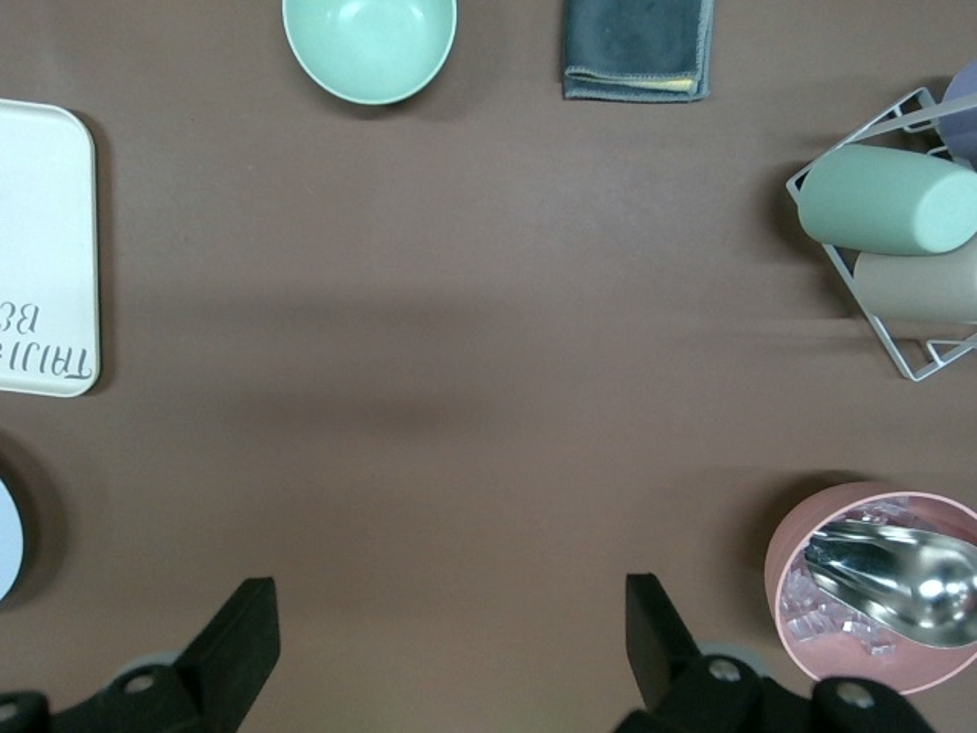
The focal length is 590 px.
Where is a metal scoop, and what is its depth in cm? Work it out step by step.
Position in the image: (877, 590)
Opposite edges: (882, 623), (907, 527)
Size in pixels = sqrt((907 - 882)^2 + (623 - 527)^2) = 99 px
Actual size ≈ 9.1 cm
Distance from the camera = focal length * actual size / size in pixels = 590 * 9.1 / 99 = 54.2 cm
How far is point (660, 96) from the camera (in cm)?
50.7
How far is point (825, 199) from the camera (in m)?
0.45
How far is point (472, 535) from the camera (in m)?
0.60
